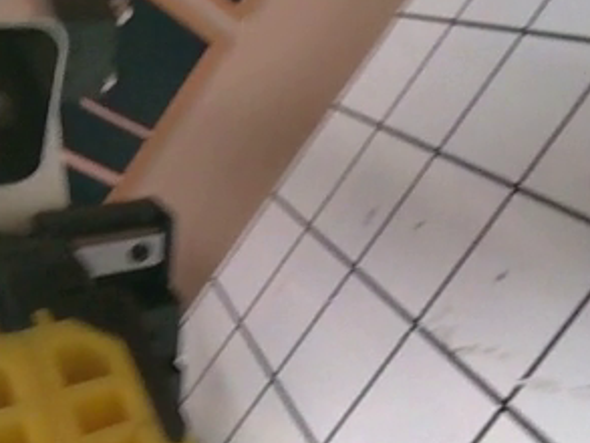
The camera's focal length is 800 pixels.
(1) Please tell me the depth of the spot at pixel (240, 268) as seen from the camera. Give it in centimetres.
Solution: Roughly 72.6 cm from the viewpoint.
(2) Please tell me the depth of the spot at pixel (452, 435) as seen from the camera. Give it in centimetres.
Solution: Roughly 40.8 cm from the viewpoint.
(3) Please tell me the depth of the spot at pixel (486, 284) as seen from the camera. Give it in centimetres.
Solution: Roughly 45.2 cm from the viewpoint.
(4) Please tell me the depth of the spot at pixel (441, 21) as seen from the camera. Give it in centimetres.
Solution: Roughly 66.5 cm from the viewpoint.
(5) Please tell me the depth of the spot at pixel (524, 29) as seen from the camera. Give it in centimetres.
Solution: Roughly 56.3 cm from the viewpoint.
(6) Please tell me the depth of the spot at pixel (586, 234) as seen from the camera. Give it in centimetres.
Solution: Roughly 41.1 cm from the viewpoint.
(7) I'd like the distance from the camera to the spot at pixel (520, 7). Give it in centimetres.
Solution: The camera is 58.1 cm from the spot at pixel (520, 7).
